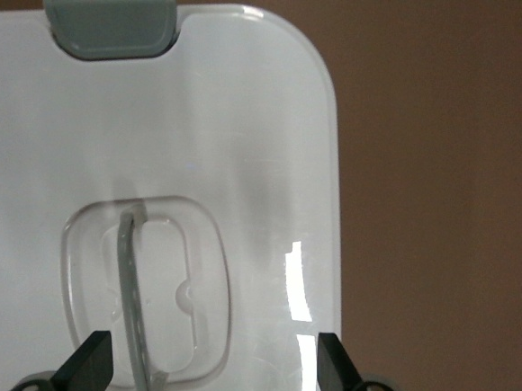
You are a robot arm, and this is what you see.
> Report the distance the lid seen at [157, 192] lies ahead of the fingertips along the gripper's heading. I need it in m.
Approximately 0.042 m.
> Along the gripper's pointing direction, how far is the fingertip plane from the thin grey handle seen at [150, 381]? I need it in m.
Approximately 0.052 m.
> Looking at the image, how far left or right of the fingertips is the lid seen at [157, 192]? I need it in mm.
35 mm left.
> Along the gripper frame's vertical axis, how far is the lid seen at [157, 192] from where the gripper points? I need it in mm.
74 mm up.
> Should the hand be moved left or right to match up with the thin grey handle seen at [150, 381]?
Left.
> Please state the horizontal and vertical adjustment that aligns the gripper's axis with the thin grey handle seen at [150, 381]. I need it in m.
0.044 m left / 0.045 m down.
